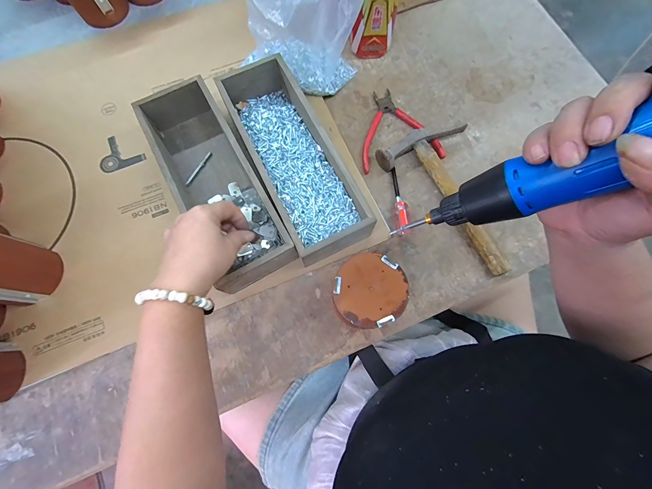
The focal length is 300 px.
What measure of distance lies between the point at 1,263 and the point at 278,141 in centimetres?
34.0

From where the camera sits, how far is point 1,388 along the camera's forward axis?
1.098 ft

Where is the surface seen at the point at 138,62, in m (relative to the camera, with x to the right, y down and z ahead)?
(-0.307, -0.299, 0.493)

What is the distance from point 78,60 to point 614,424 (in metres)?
0.773

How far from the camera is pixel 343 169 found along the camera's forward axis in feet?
1.229

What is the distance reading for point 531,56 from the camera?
51.5 centimetres

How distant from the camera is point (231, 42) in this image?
493mm

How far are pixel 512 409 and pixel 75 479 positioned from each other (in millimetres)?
464

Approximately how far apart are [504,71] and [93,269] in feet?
2.285

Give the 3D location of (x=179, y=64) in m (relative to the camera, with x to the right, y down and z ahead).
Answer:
(-0.240, -0.296, 0.494)

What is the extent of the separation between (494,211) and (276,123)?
331 mm

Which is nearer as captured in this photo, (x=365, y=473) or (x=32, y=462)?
(x=365, y=473)

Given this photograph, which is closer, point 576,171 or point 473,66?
point 576,171

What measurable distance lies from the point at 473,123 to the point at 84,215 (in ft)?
1.950

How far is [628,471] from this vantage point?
0.473 feet

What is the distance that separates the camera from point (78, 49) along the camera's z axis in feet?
1.657

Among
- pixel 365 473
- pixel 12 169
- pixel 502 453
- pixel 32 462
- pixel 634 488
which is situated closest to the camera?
pixel 634 488

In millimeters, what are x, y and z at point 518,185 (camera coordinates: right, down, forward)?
(118, -36, 185)

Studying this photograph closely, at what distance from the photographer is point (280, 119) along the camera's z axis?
0.435 metres

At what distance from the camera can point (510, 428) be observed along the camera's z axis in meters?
0.184

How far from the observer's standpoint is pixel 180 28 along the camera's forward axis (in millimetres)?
505

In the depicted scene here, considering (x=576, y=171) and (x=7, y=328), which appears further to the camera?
(x=7, y=328)

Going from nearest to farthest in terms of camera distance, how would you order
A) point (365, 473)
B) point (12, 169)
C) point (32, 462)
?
point (365, 473)
point (32, 462)
point (12, 169)
